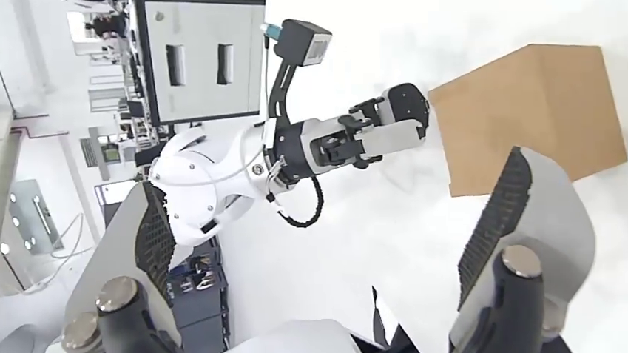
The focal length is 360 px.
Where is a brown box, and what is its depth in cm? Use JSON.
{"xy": [545, 99], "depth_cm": 19.8}
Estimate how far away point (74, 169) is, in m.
5.670
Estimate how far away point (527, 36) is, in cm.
27.4
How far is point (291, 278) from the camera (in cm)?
312.4
